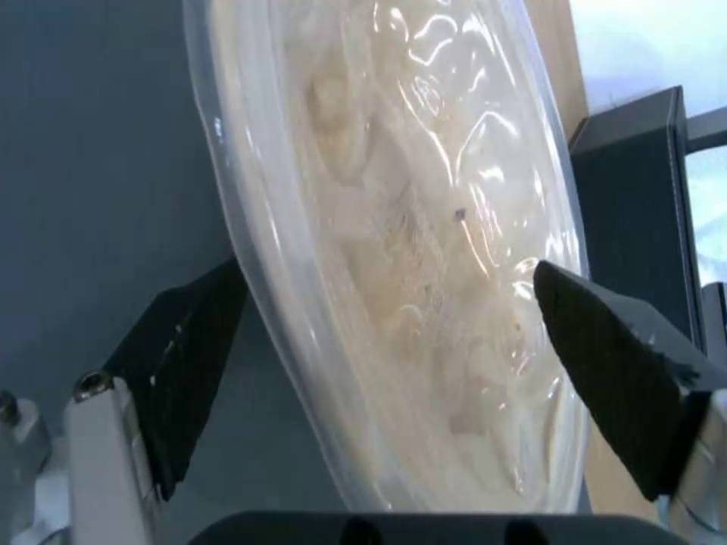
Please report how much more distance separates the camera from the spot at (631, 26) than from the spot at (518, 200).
approx. 260 mm
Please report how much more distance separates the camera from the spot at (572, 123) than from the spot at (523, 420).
approx. 267 mm
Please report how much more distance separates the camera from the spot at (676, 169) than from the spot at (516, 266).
approx. 150 mm
